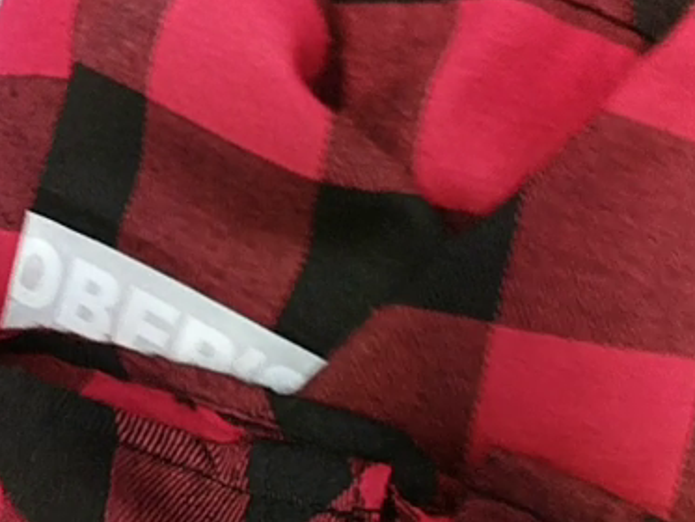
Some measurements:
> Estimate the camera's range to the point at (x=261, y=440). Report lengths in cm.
10.3 centimetres
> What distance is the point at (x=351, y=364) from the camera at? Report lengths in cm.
10.9 centimetres
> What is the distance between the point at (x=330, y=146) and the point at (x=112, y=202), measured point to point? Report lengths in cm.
5.1 centimetres
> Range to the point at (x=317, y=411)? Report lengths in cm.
10.9 centimetres
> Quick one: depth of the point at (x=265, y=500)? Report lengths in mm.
97 millimetres
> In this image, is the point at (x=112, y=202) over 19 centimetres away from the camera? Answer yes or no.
no
